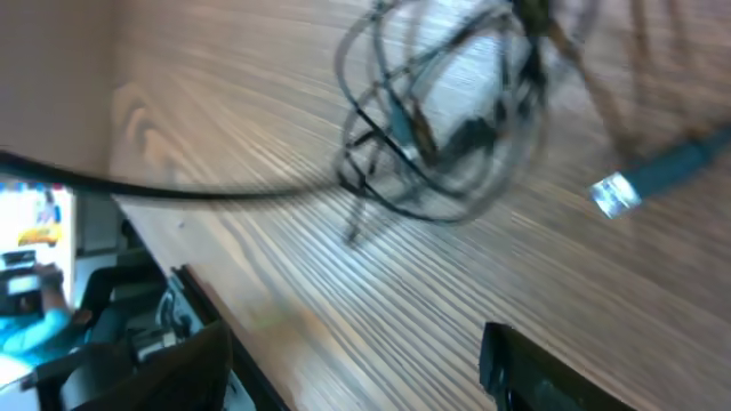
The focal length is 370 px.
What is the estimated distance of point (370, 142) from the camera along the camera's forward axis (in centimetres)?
25.6

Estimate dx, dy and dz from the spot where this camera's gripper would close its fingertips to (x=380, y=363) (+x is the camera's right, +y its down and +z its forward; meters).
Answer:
(0.014, 0.079, 0.170)

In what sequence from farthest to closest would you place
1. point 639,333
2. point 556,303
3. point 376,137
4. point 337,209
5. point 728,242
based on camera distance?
point 337,209, point 376,137, point 556,303, point 639,333, point 728,242

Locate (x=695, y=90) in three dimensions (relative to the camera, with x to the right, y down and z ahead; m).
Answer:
(0.128, -0.044, 0.141)

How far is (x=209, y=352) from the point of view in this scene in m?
0.082

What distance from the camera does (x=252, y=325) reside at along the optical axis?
38.8 centimetres

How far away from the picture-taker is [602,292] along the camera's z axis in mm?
167

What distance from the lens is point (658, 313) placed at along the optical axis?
153mm

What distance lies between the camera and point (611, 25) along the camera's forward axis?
0.157 meters

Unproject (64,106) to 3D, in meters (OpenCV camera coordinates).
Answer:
(-0.534, -0.176, 0.658)

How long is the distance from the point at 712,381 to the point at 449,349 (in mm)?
118

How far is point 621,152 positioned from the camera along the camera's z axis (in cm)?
15.8

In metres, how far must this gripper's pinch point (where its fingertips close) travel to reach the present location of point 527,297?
0.129

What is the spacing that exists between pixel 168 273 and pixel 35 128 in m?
0.384

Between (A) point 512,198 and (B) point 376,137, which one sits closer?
(A) point 512,198

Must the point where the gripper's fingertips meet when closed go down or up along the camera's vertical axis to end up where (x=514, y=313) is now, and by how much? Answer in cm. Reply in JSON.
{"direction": "down", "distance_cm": 2.3}

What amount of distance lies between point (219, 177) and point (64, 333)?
2176mm

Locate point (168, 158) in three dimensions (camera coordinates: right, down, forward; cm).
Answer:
(-27.0, -6.5, 51.4)

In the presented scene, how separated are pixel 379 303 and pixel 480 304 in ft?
0.252

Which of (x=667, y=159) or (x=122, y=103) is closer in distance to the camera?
(x=667, y=159)

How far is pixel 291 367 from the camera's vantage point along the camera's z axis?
343mm

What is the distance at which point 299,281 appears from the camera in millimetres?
324

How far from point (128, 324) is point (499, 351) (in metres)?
2.551

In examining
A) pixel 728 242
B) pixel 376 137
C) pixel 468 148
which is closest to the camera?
pixel 728 242

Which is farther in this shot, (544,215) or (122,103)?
(122,103)

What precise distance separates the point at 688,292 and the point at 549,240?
0.054m

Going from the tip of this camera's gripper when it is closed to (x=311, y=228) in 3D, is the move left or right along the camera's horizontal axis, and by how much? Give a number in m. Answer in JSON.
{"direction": "left", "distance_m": 0.042}
